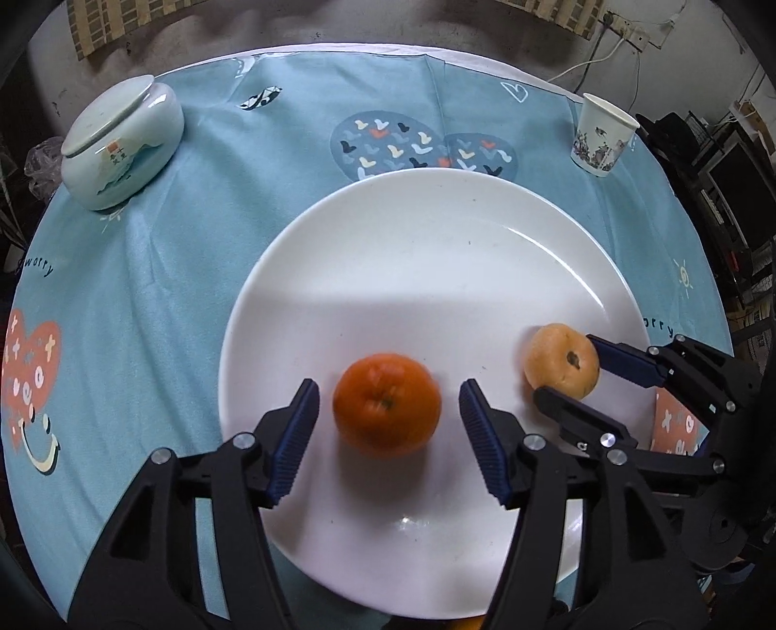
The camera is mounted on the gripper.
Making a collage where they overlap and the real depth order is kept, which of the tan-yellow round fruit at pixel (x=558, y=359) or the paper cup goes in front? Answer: the tan-yellow round fruit
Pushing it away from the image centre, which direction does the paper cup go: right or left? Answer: right
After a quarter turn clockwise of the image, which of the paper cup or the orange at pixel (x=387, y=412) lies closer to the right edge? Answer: the paper cup
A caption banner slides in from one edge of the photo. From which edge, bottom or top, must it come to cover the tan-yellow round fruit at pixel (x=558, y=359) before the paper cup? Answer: bottom
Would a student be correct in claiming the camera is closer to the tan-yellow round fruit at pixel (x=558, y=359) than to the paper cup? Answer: yes
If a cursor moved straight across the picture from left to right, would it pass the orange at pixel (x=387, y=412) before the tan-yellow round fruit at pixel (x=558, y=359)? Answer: yes
